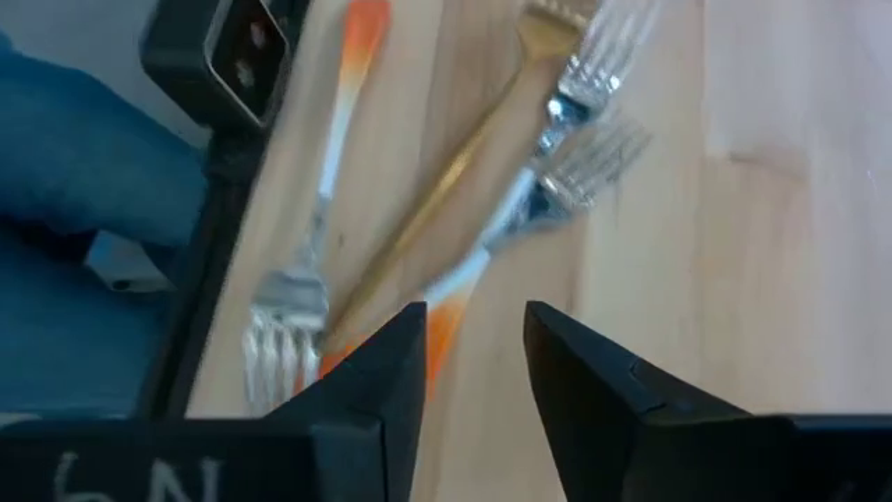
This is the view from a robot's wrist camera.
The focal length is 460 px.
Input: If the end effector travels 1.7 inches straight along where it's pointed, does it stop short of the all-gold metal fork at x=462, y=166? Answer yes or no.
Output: Yes.
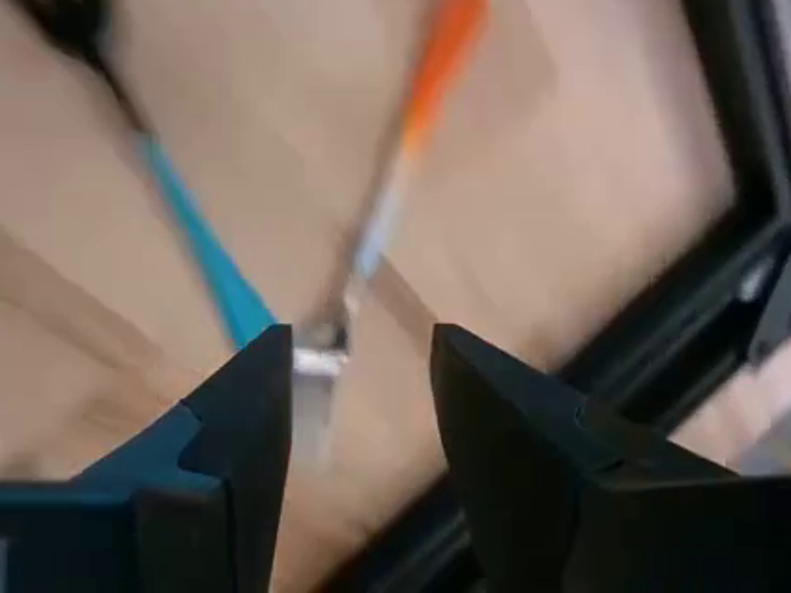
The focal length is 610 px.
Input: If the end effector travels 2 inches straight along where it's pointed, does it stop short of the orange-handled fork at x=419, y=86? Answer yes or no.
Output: Yes.
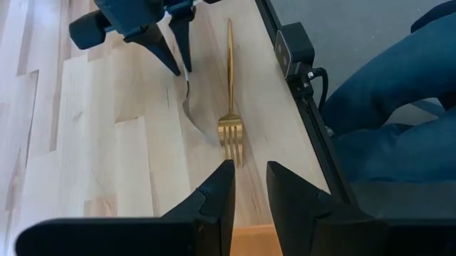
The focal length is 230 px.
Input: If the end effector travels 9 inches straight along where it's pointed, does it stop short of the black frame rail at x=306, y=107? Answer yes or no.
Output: No.
